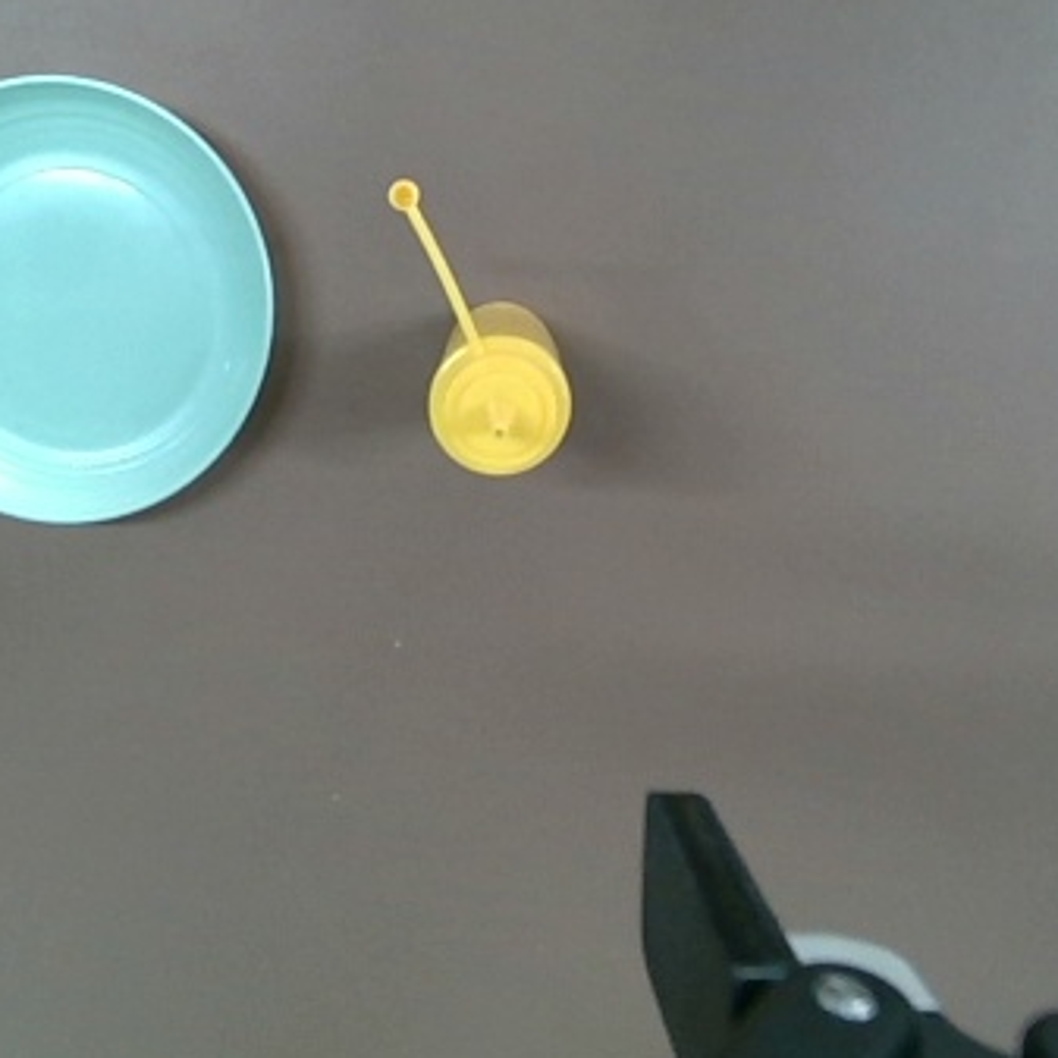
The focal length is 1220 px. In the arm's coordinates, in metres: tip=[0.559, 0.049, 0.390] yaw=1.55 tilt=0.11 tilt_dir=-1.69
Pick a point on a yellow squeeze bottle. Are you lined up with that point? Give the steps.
Yellow squeeze bottle: at (500, 403)
Going straight down, the gripper lands at: (440, 415)
Gap right in the image ~ 0.026 m
Gap up in the image ~ 0.026 m
Image right, in the arm's axes = (cos(yaw), sin(yaw)) = (cos(1.55), sin(1.55)) = (0.021, 1.000)
Image up, in the arm's axes = (-sin(yaw), cos(yaw)) = (-1.000, 0.021)
Move = gap right * image right + gap up * image up = 0.026 * (0.021, 1.000) + 0.026 * (-1.000, 0.021) = (-0.025, 0.027) m
Target = tip + move = (0.559, 0.049) + (-0.025, 0.027) = (0.534, 0.076) m
Length of the move = sqrt((-0.025)**2 + 0.027**2) = 0.037 m
Lined up (within 0.02 m)? 0.037 >= 0.02, so no
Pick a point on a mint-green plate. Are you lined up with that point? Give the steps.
Mint-green plate: at (51, 268)
Going straight down, the gripper lands at: (440, 415)
Gap right in the image ~ -0.178 m
Gap up in the image ~ 0.069 m
Image right, in the arm's axes = (cos(yaw), sin(yaw)) = (cos(1.55), sin(1.55)) = (0.021, 1.000)
Image up, in the arm's axes = (-sin(yaw), cos(yaw)) = (-1.000, 0.021)
Move = gap right * image right + gap up * image up = -0.178 * (0.021, 1.000) + 0.069 * (-1.000, 0.021) = (-0.073, -0.177) m
Target = tip + move = (0.559, 0.049) + (-0.073, -0.177) = (0.486, -0.128) m
Length of the move = sqrt((-0.073)**2 + (-0.177)**2) = 0.191 m
Lined up (within 0.02 m)? 0.191 >= 0.02, so no
